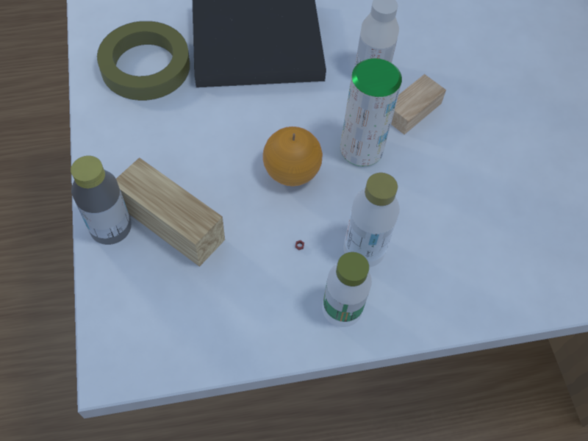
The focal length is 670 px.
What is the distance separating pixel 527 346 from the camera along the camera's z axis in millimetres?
1373

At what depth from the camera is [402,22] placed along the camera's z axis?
3.037 ft

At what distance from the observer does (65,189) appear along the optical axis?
1.52 meters

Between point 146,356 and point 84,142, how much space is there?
0.929ft

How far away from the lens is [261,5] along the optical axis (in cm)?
89.9

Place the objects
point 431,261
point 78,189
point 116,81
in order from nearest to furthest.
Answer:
point 78,189 → point 431,261 → point 116,81

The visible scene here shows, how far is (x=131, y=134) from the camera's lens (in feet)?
2.67

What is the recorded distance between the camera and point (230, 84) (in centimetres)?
85.4

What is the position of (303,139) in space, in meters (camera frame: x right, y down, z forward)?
(0.010, -0.090, 0.742)

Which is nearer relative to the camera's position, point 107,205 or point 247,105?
point 107,205

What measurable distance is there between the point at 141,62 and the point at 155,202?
0.25 meters

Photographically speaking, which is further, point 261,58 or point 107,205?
point 261,58

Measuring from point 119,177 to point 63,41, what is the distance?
3.870ft

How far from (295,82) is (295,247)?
0.786 ft

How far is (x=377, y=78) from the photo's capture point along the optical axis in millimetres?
696

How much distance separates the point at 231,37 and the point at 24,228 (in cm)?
82.4

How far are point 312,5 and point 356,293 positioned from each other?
1.474ft

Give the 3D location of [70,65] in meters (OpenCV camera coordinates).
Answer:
(-0.288, -0.201, 0.864)

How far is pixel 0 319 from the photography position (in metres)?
1.36

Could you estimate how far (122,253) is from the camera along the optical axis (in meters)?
0.73

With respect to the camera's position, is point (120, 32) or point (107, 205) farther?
point (120, 32)

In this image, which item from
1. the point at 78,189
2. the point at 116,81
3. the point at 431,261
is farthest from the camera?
the point at 116,81

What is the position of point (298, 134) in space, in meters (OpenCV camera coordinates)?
(0.005, -0.095, 0.745)
